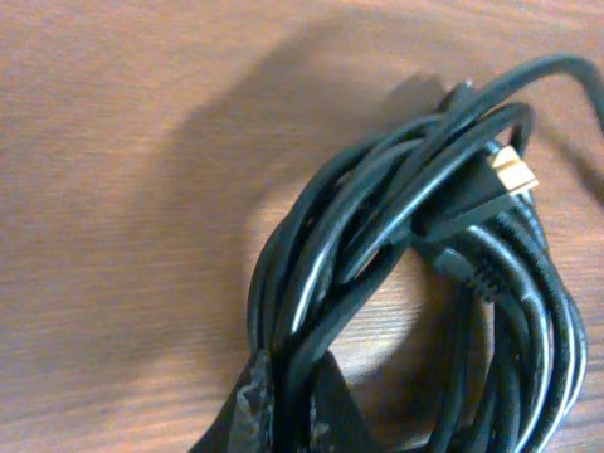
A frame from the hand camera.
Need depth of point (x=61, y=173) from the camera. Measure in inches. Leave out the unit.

4.9

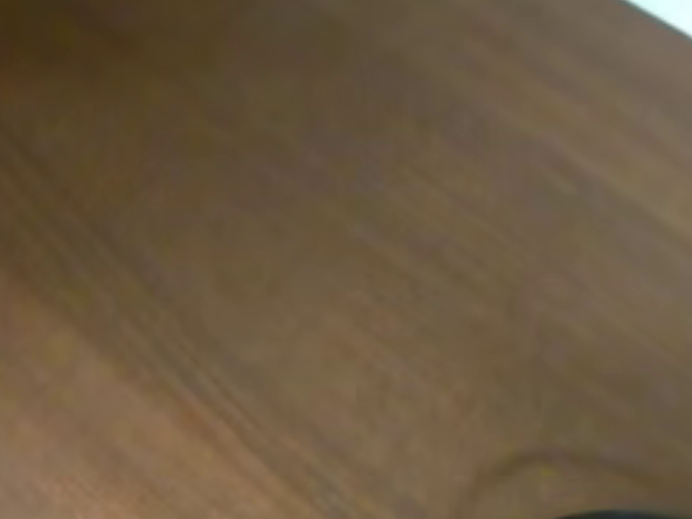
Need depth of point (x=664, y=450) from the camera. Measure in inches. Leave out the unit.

19.5

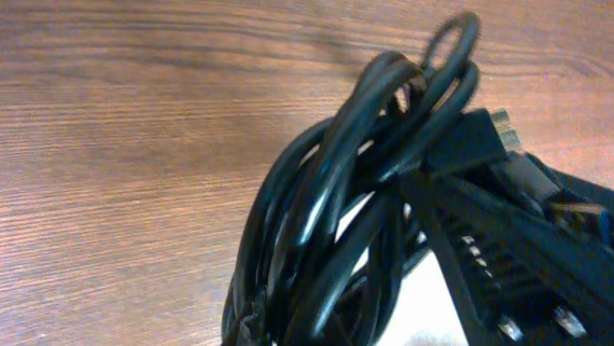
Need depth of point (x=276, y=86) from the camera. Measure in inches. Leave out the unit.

8.8

